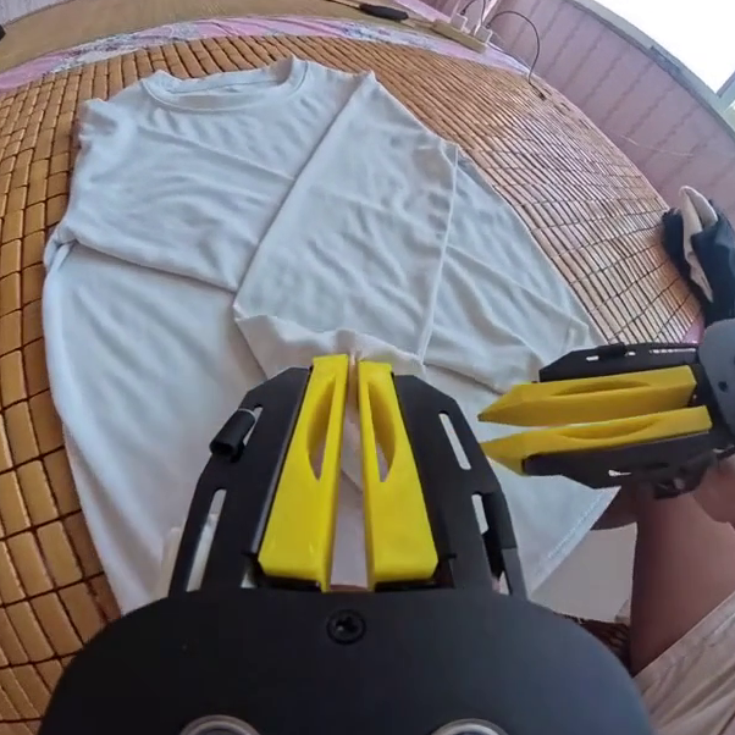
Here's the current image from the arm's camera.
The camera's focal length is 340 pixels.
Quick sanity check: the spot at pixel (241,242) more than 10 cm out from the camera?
yes
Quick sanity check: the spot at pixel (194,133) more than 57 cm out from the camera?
no
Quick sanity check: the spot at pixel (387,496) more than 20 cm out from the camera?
no
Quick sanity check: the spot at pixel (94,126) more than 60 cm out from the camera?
no
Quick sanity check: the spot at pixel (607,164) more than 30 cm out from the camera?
yes
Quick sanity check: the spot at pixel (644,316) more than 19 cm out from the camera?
yes
